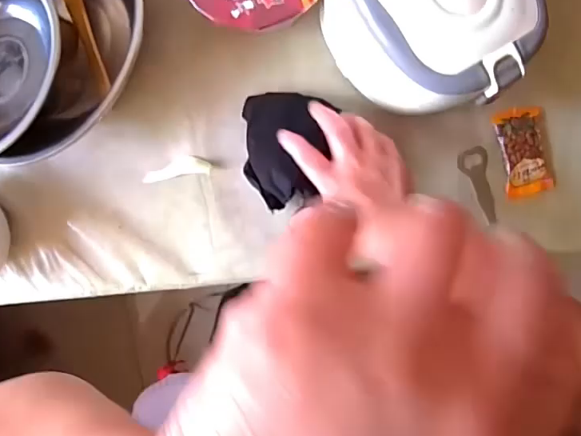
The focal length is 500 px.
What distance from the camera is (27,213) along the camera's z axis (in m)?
0.560

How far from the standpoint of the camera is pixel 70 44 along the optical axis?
502mm

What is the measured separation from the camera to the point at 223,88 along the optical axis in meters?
0.536

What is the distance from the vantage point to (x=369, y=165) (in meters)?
0.423

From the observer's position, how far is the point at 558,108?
53.4 cm

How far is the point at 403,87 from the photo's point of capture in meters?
0.446

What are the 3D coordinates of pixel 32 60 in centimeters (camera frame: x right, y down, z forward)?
(-26.5, -17.3, 44.7)

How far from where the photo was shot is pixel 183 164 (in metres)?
0.548

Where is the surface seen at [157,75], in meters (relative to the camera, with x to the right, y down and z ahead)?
(-0.149, -0.165, 0.534)

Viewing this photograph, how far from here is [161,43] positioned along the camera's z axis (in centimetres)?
52.7

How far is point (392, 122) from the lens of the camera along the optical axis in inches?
21.40

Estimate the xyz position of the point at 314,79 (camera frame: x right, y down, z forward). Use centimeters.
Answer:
(2.6, -15.3, 53.2)
